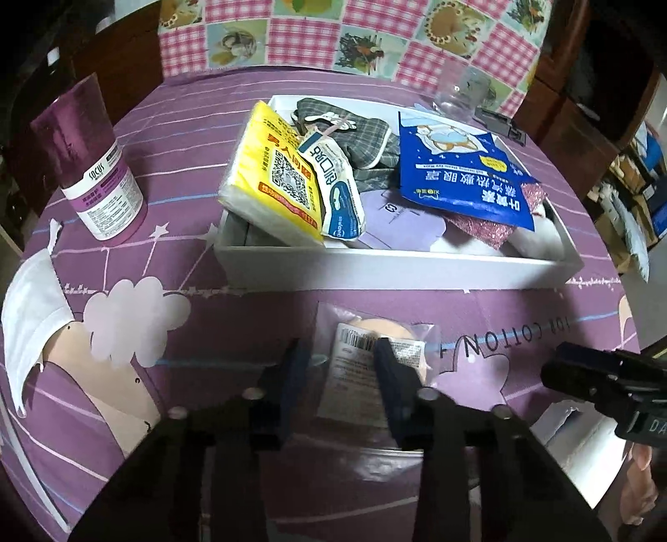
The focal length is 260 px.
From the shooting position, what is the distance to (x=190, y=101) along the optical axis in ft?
0.914

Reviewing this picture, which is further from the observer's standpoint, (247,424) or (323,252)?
(323,252)

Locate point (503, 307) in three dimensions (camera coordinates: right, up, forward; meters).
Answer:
(0.119, -0.020, 0.157)

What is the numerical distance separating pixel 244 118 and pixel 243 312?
9.73 inches

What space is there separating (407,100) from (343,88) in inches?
4.18

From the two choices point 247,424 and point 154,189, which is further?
point 154,189

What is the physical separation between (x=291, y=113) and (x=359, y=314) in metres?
0.206

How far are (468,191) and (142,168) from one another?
30.1 cm

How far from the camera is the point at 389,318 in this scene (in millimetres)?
144

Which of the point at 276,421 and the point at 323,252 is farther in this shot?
the point at 323,252

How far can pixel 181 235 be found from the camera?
155 mm

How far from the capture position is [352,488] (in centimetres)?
9.5

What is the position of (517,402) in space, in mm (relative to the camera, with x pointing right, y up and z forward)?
(117, -80, 123)

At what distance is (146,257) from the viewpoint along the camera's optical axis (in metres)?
0.143

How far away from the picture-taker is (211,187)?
18.1 cm

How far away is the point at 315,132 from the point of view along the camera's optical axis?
147 millimetres

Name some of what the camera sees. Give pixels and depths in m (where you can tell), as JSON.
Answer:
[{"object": "blue eye-mask packet", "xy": [462, 175], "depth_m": 0.150}, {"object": "yellow tissue pack", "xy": [272, 175], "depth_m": 0.120}, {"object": "white box", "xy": [396, 267], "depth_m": 0.129}, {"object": "sponge puff", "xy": [375, 359], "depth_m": 0.111}, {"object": "grey checked pouch", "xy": [358, 134], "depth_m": 0.157}, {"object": "purple tube", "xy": [93, 163]}]

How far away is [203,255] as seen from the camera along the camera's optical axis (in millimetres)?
150
